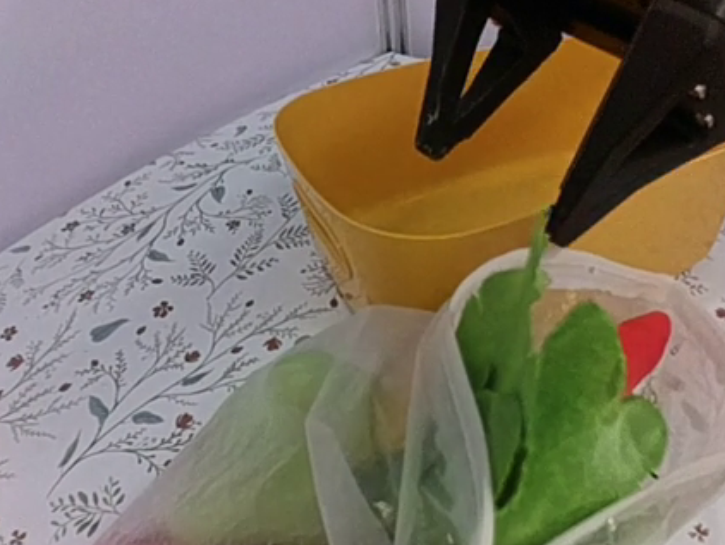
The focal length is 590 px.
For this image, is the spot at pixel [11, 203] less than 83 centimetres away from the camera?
Yes.
